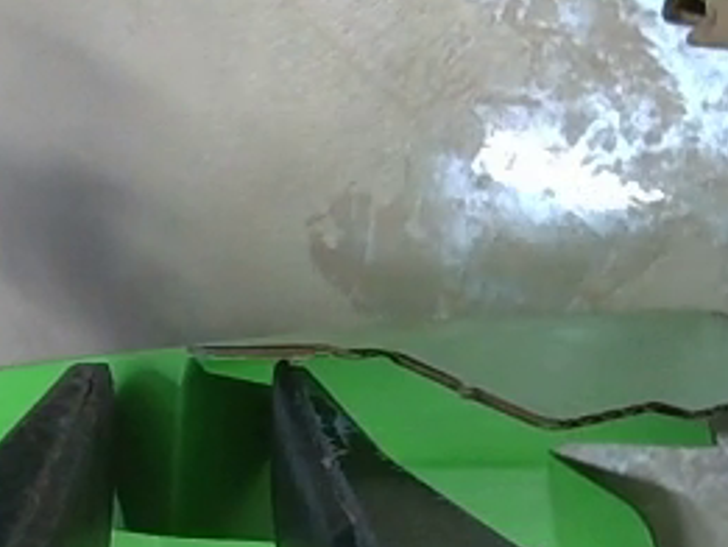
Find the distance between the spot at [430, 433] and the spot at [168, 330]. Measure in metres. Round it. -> 0.11m.
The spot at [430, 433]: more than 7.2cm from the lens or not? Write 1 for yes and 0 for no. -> 1
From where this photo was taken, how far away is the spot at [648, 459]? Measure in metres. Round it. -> 0.19m.
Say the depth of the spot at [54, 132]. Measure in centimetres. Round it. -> 28cm.
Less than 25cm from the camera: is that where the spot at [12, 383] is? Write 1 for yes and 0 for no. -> 1
